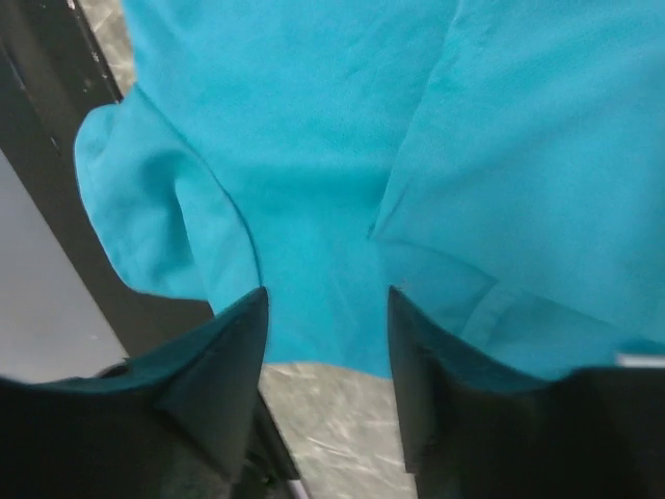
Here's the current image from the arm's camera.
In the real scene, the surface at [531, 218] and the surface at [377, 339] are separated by 11.1 centimeters, point to point.
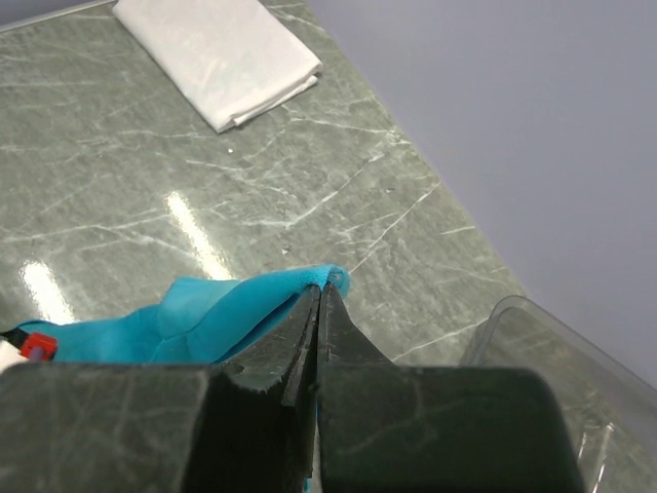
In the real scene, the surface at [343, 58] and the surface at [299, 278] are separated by 65.6 centimeters, point to point.
